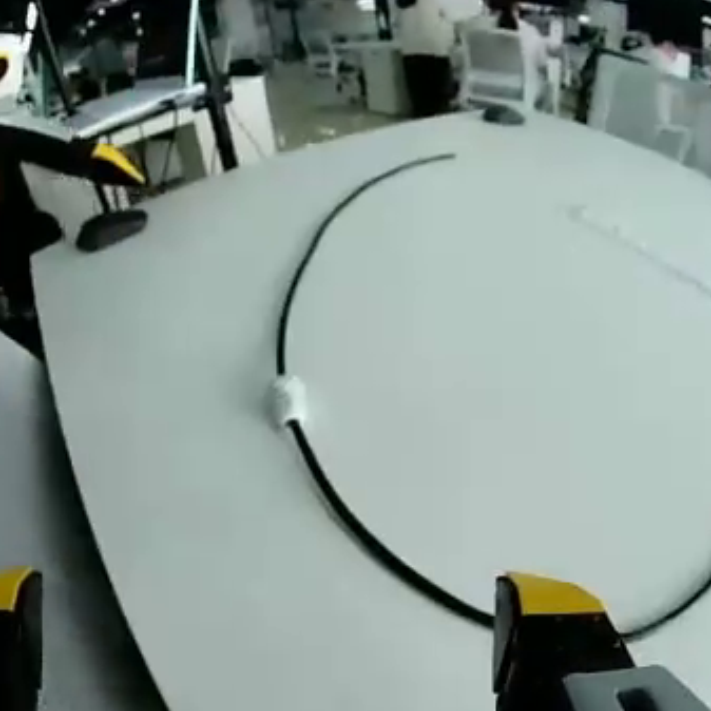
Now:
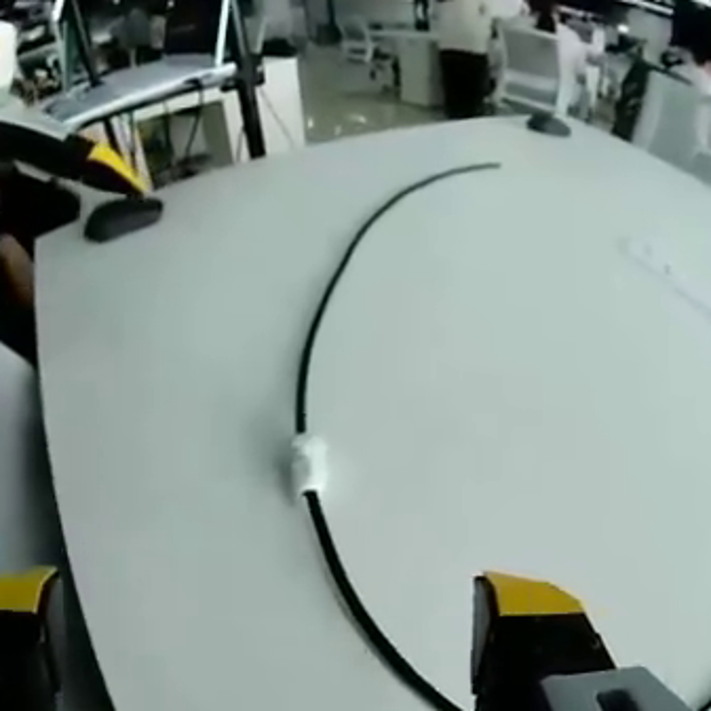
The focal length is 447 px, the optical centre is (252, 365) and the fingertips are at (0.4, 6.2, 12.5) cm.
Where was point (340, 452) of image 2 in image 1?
[320, 395]
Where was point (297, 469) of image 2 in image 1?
[280, 404]
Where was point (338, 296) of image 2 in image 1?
[310, 272]
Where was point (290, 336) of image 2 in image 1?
[268, 307]
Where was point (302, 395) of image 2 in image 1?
[281, 349]
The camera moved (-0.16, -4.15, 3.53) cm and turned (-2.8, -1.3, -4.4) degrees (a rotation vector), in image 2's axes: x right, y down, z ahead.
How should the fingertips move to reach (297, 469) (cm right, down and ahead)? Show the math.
Same point in image 1: (280, 404)
Lens distortion: small
Corrected for the turn = (280, 404) rotated by (2.8, 1.3, 4.4) degrees = (288, 385)
Parallax in y = 385 - 469 = -84 px
Pixels from centre = 385 - 365 = 20 px
Depth = (focal length × move down - pixels from centre × move ahead) / parallax = (447 × (-4.15) - 20 × 3.53) / (-84) = (-1855.05 - 70.6) / (-84) = -1925.65 / (-84) = 22.9 cm
Right of the camera ≈ 2.4 cm
Down from the camera ≈ 5.5 cm
From the fingertips = (right, down, depth) - fingertips = (2.4, 5.5, 22.9) - (0.4, 6.2, 12.5) = (2.0, -0.7, 10.4) cm
Between the fingers? no
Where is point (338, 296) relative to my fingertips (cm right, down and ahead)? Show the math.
Same point in image 1: (310, 272)
Lens distortion: small
Corrected for the turn = (310, 272) rotated by (2.8, 1.3, 4.4) degrees = (329, 254)
Parallax in y = 254 - 296 = -42 px
Pixels from centre = 254 - 365 = -111 px
Depth = (focal length × move down - pixels from centre × move ahead) / parallax = (447 × (-4.15) - (-111) × 3.53) / (-42) = (-1855.05 - (-391.83)) / (-42) = -1463.22 / (-42) = 34.8 cm
Right of the camera ≈ 6.9 cm
Down from the camera ≈ -5.5 cm
From the fingertips = (right, down, depth) - fingertips = (6.9, -5.5, 34.8) - (0.4, 6.2, 12.5) = (6.5, -11.7, 22.3) cm
Between the fingers? no
